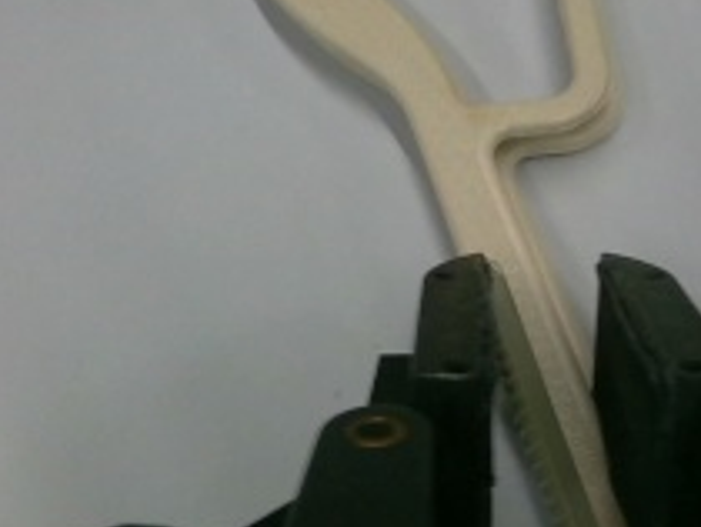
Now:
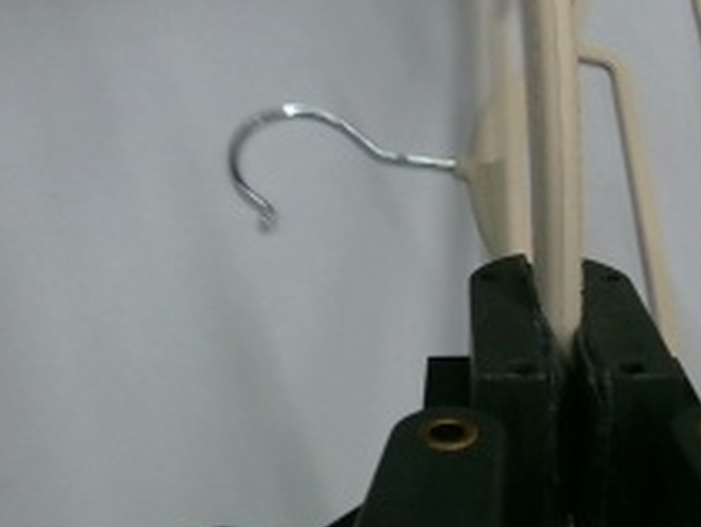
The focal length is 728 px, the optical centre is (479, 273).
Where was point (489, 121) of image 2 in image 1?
out of view
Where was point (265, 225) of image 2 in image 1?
out of view
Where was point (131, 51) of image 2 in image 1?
out of view
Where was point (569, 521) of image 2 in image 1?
on the gripper
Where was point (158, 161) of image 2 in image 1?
out of view
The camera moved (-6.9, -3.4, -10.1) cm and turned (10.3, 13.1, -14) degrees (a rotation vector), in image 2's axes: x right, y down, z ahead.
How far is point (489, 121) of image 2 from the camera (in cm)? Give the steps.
Match in image 1: out of view, so can't triangulate
Estimated depth ≈ 27.3 cm
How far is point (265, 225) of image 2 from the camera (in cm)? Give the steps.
Match in image 1: out of view, so can't triangulate
Estimated depth ≈ 22.7 cm
